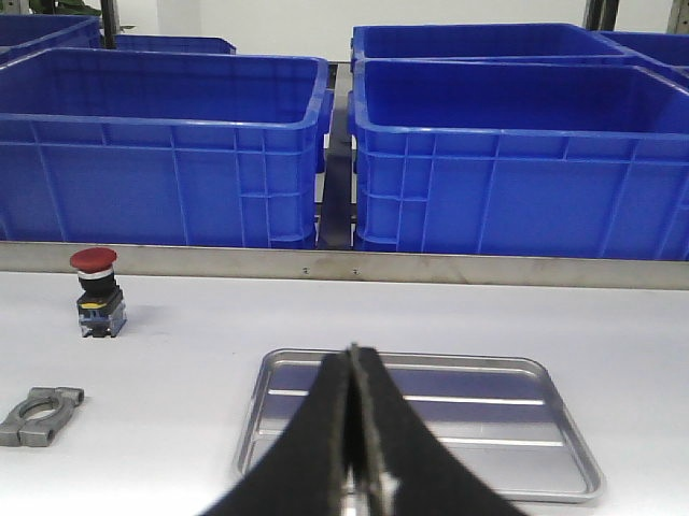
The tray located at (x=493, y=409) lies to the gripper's right.
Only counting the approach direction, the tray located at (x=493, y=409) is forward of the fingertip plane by 23.5 centimeters.
